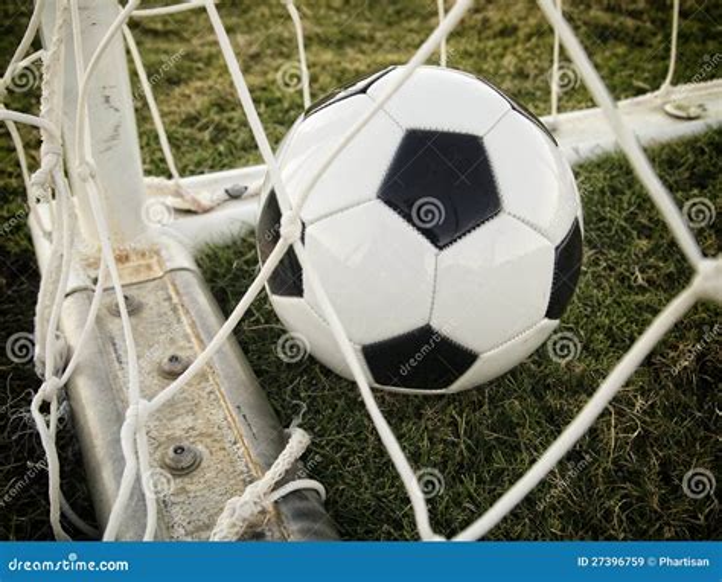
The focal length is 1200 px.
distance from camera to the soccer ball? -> 77.5 cm.
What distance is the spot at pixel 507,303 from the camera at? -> 79.5 cm.
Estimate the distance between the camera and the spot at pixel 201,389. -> 86.1 cm.
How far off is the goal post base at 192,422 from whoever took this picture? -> 83.6 cm.
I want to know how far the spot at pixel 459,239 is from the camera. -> 77.6 cm.
